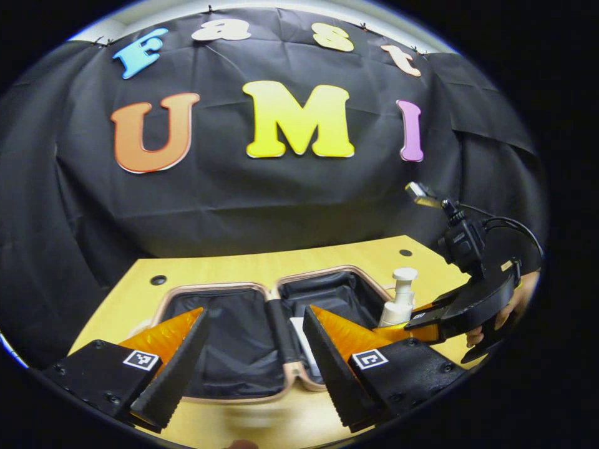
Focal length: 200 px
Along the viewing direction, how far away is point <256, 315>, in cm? Approx. 31.8 centimeters.
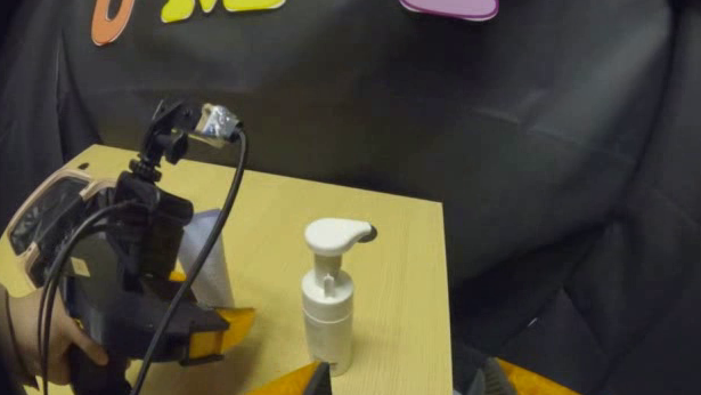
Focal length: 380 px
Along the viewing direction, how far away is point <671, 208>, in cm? Approx. 51.6 centimeters.
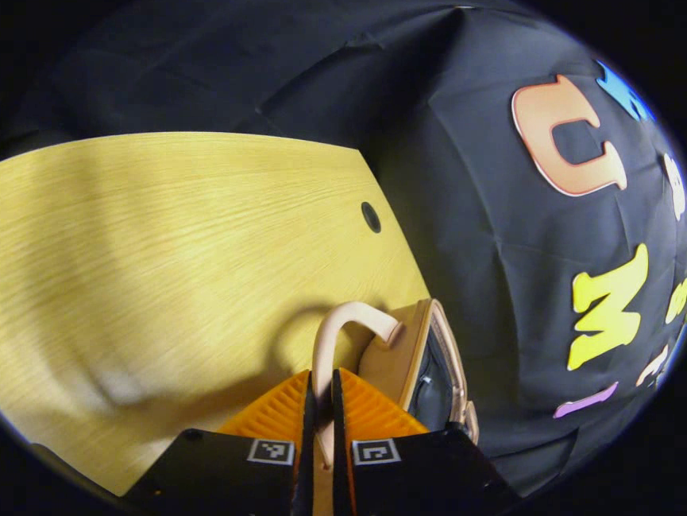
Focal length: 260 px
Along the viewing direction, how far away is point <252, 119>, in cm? Approx. 41.8 centimeters.
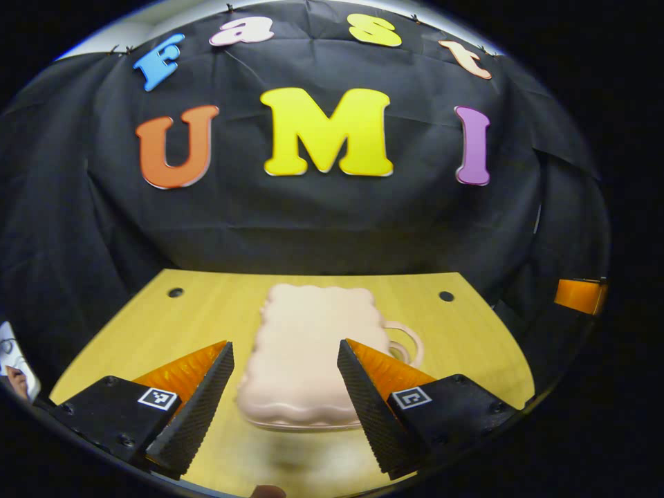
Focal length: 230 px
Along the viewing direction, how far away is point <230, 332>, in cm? Approx. 42.2 centimeters.
